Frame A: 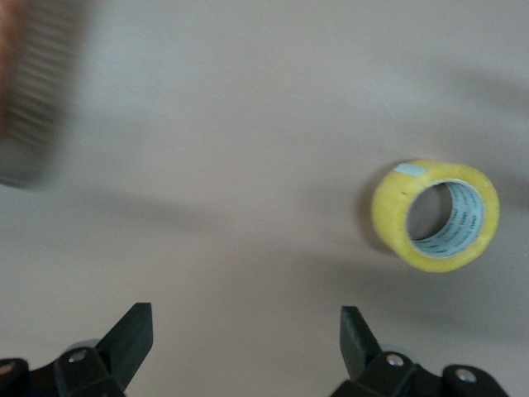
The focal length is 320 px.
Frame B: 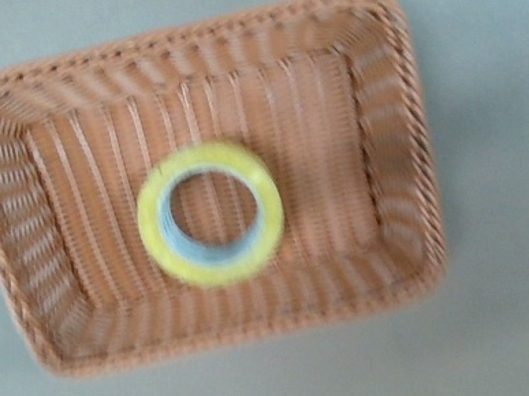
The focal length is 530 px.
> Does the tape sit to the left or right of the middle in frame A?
Right.
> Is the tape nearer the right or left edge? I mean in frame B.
Left.
